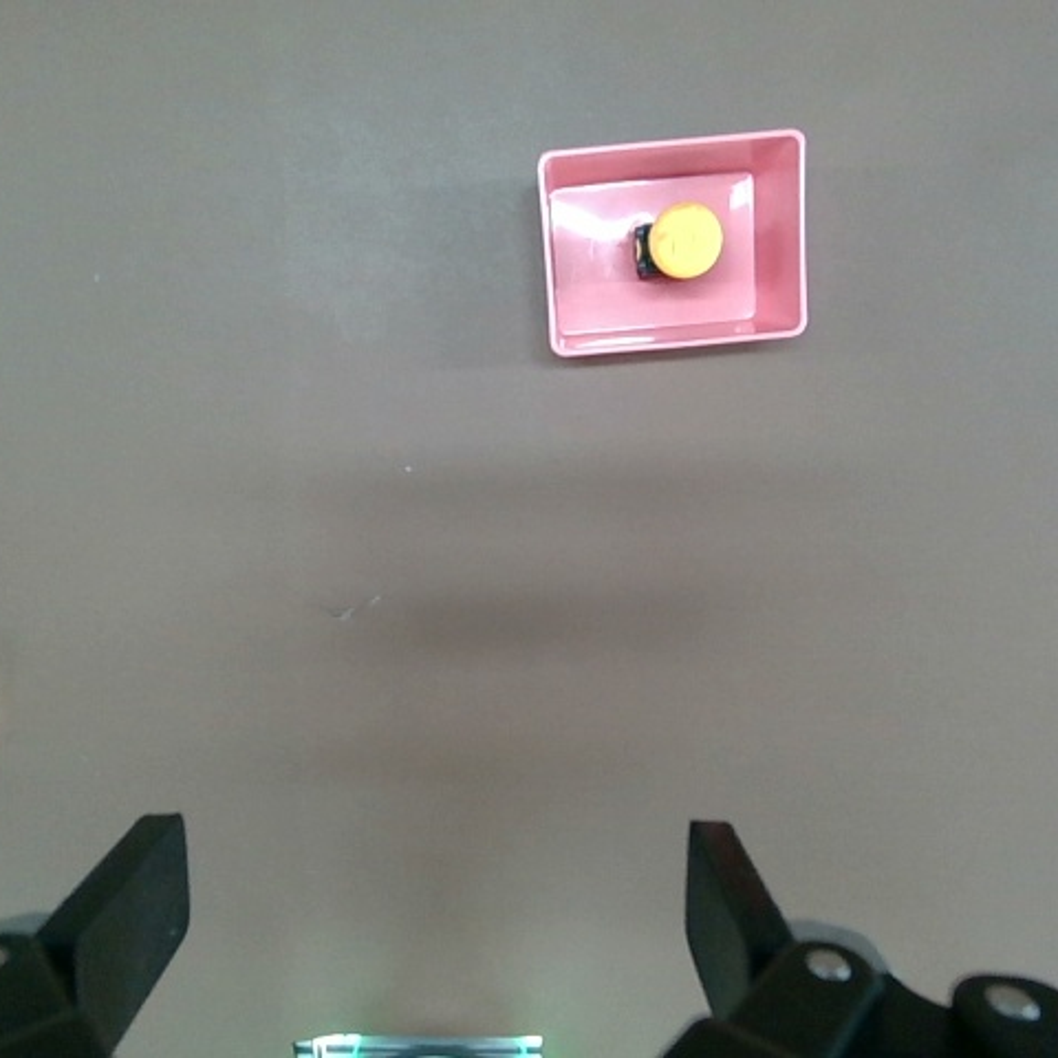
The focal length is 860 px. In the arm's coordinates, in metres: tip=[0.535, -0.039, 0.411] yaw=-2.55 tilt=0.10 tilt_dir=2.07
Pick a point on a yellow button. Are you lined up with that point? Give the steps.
Yellow button: at (684, 241)
Going straight down, the gripper lands at: (484, 491)
Error right in the picture ≈ 0.110 m
Error up in the picture ≈ 0.148 m
Picture right, in the arm's axes = (cos(yaw), sin(yaw)) = (cos(-2.55), sin(-2.55)) = (-0.830, -0.558)
Picture up, in the arm's axes = (-sin(yaw), cos(yaw)) = (0.558, -0.830)
Move = error right × picture right + error up × picture up = 0.110 × (-0.830, -0.558) + 0.148 × (0.558, -0.830) = (-0.009, -0.184) m
Goal = tip + move = (0.535, -0.039) + (-0.009, -0.184) = (0.526, -0.223) m
Distance to move = √((-0.009)² + (-0.184)²) = 0.184 m
Lined up (within 0.02 m)? 0.184 ≥ 0.02, so no
